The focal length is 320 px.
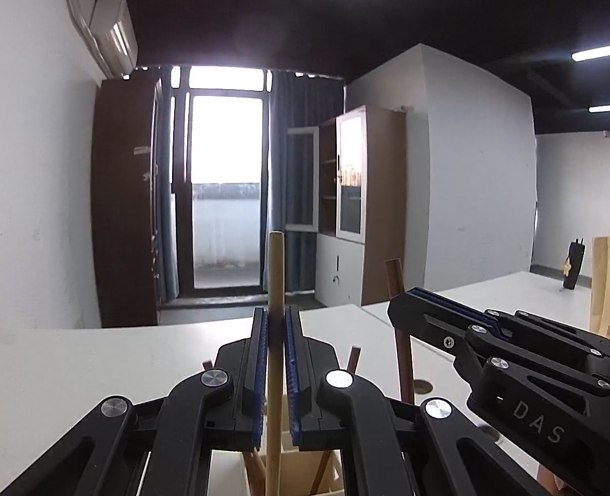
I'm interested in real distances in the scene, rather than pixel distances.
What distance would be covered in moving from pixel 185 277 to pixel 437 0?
3466 millimetres

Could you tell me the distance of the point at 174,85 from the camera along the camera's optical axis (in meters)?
2.747

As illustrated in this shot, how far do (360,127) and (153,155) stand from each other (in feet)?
4.999

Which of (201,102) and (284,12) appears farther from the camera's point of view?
(201,102)

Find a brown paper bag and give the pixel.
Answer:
(609, 282)

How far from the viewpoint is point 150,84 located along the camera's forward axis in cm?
176.4

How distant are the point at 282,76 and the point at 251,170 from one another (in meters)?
1.047

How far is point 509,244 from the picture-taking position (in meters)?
2.599

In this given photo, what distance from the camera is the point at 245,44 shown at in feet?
8.305

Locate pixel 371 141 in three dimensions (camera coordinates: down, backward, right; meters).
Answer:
(-0.785, -2.254, 0.504)

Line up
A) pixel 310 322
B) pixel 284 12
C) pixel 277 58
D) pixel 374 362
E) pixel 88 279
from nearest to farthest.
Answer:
1. pixel 374 362
2. pixel 310 322
3. pixel 88 279
4. pixel 284 12
5. pixel 277 58

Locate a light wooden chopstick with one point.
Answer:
(273, 418)

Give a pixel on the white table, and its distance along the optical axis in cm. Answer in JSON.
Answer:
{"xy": [61, 376], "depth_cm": 47.4}

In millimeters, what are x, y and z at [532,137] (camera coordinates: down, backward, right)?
(-1099, -2563, 2391)

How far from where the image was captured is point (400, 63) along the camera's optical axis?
89.82 inches

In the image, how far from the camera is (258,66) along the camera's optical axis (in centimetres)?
279.8

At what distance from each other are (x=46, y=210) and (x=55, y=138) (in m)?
0.367

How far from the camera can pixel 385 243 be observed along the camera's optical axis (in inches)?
95.15

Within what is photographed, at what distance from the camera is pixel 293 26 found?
233.4cm

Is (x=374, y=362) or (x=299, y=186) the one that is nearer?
(x=374, y=362)
